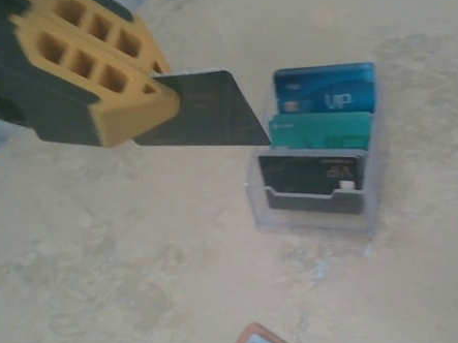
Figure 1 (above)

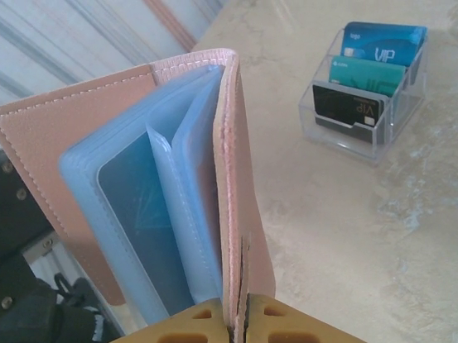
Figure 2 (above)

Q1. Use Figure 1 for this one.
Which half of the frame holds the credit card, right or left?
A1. right

